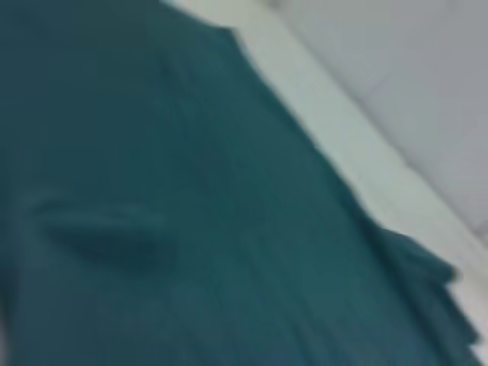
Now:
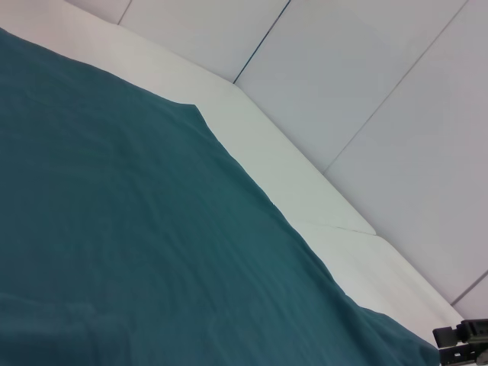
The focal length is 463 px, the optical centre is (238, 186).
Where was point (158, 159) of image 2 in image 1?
[198, 79]
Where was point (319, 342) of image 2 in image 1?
[347, 255]
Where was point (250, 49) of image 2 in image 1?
out of view
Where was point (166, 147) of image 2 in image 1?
[206, 67]
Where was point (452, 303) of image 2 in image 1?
[478, 235]
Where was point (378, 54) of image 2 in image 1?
out of view
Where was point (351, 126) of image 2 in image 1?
[392, 55]
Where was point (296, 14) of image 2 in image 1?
out of view
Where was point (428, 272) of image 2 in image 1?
[457, 204]
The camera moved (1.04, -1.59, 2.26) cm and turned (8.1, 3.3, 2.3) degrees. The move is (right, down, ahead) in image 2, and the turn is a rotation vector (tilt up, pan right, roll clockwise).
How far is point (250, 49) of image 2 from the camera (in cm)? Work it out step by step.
In image 1: out of view, so can't triangulate
Estimated depth ~ 121.8 cm
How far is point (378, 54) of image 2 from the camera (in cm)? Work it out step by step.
In image 1: out of view, so can't triangulate
Estimated depth ~ 100.8 cm
